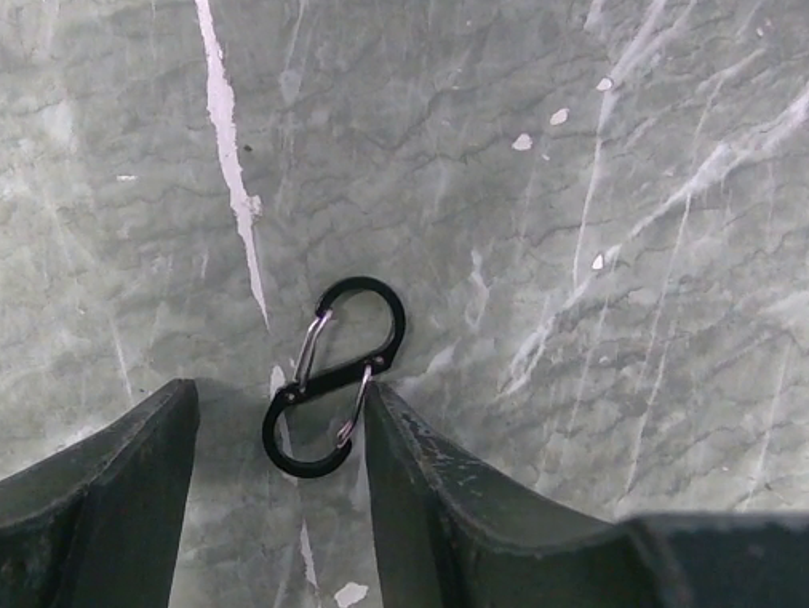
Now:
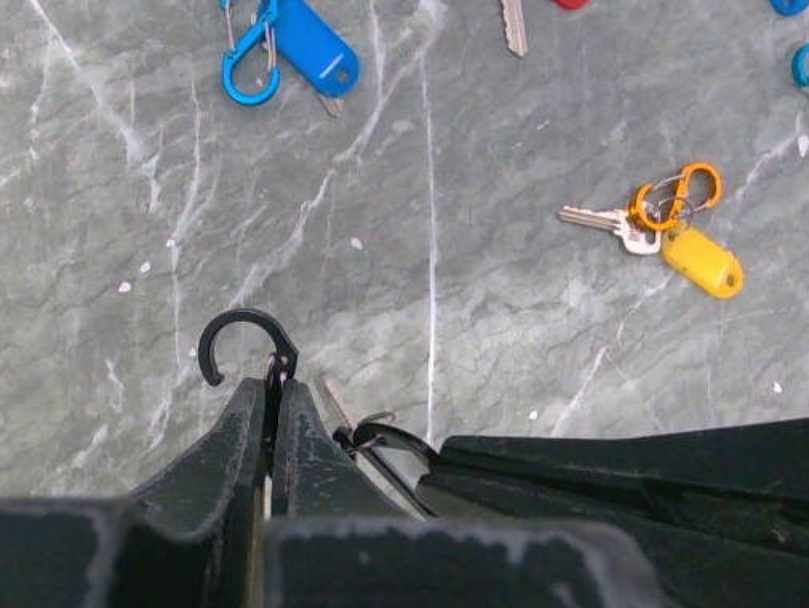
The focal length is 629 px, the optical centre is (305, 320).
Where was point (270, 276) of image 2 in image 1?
[741, 166]
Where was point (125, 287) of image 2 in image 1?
[523, 142]
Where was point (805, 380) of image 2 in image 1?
out of view
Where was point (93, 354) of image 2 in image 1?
[457, 237]
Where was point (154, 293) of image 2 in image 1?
[562, 160]
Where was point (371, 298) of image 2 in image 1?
out of view
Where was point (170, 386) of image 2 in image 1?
[554, 307]
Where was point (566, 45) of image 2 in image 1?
out of view
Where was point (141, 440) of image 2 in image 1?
[496, 379]
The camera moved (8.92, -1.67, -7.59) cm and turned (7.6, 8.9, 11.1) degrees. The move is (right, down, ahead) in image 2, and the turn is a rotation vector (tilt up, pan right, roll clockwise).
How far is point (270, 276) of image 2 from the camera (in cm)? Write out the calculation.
Match in image 1: (741, 166)
Lens distortion: small
With the camera's turn undone = (741, 166) rotated by (-7.6, -8.9, -11.1) degrees = (575, 198)
Disparity in x = 575 − 270 = 305 px
Pixels from centre = 575 − 305 = 270 px
Depth = (focal length × move right − pixels from centre × move ahead) ÷ disparity = (629 × 8.92 − 270 × (-7.59)) ÷ 305 = (5610.68 − (-2049.3)) ÷ 305 = 7659.98 ÷ 305 = 25.1 cm
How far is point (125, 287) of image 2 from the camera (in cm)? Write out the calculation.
Match in image 1: (523, 142)
Lens distortion: small
With the camera's turn undone = (523, 142) rotated by (-7.6, -8.9, -11.1) degrees = (386, 207)
Disparity in x = 386 − 125 = 261 px
Pixels from centre = 386 − 305 = 81 px
Depth = (focal length × move right − pixels from centre × move ahead) ÷ disparity = (629 × 8.92 − 81 × (-7.59)) ÷ 261 = (5610.68 − (-614.79)) ÷ 261 = 6225.47 ÷ 261 = 23.9 cm
